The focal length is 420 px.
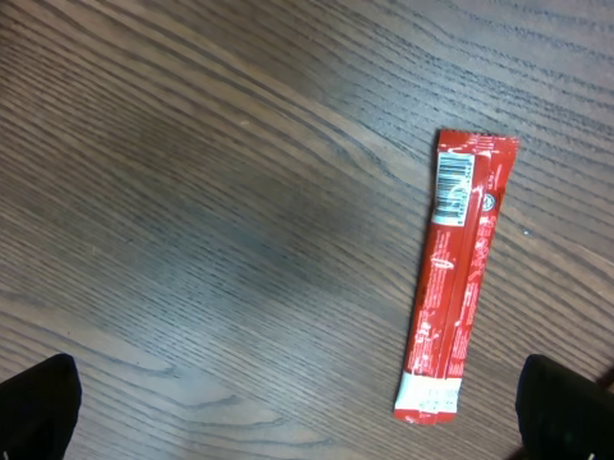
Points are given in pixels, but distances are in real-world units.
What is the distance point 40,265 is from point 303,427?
173 mm

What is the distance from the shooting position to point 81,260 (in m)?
0.214

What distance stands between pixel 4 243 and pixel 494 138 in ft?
0.819

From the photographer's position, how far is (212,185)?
0.201 m

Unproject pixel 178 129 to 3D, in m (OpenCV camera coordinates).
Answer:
(-0.061, -0.047, 0.193)

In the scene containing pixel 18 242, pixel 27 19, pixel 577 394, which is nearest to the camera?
pixel 577 394

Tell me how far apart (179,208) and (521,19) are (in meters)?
0.175

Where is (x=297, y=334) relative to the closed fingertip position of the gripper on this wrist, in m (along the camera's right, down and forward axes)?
(-0.001, 0.022, 0.129)

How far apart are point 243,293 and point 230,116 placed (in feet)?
0.294

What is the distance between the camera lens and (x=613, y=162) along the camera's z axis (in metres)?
0.196

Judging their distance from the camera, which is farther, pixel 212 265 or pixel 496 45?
pixel 212 265

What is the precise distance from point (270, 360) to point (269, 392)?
0.070 feet

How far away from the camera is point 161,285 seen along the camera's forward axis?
217mm

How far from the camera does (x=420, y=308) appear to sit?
8.37 inches

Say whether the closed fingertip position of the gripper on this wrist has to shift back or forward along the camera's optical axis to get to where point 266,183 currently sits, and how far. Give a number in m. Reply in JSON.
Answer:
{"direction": "forward", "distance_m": 0.105}

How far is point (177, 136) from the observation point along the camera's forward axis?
194 millimetres

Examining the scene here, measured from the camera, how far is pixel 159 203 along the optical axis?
8.03 inches

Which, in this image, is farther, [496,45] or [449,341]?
[449,341]

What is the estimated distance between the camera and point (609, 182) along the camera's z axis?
7.81 inches

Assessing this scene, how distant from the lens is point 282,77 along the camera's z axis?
186 millimetres

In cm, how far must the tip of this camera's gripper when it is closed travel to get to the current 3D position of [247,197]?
12.1

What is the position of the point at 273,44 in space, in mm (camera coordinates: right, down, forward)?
(-15, -82, 182)

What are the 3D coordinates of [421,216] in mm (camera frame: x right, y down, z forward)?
(55, -7, 204)

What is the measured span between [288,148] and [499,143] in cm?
9.6

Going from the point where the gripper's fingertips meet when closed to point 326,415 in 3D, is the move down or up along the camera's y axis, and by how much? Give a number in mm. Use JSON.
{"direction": "down", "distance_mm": 74}

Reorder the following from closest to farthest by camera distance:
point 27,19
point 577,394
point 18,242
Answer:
point 577,394
point 27,19
point 18,242

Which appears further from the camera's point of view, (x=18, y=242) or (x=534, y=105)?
(x=18, y=242)
